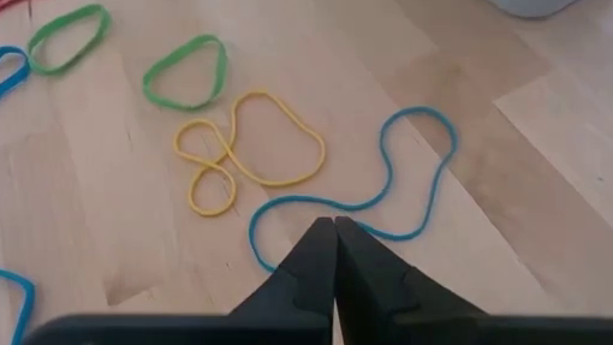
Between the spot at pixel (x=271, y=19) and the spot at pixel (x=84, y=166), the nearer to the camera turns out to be the spot at pixel (x=84, y=166).
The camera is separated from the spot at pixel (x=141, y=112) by 24.2 centimeters.
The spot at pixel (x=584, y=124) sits 21.7 centimeters from the camera.
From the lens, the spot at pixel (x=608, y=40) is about 24.5 centimeters away.
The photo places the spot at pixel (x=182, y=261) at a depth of 19.4 centimeters.
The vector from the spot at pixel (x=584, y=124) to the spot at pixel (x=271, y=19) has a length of 20.4 centimeters.
